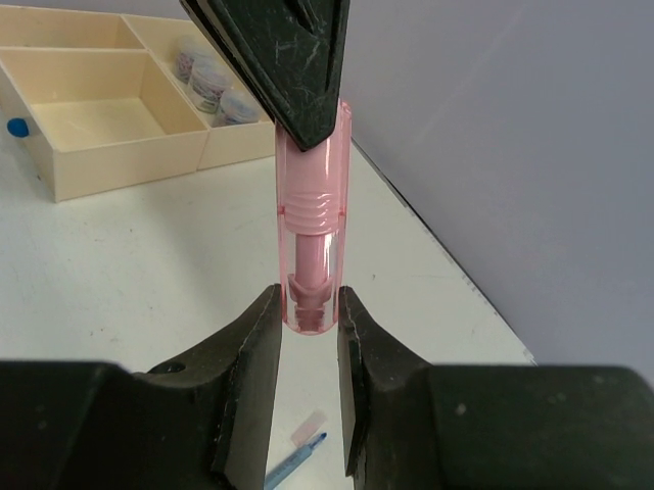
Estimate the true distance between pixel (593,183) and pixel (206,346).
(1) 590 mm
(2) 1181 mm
(1)
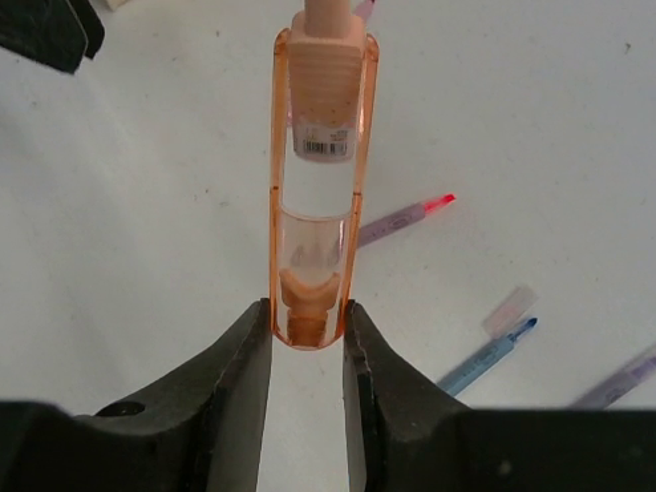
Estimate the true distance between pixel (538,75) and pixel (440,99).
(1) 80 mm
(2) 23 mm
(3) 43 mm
(1)
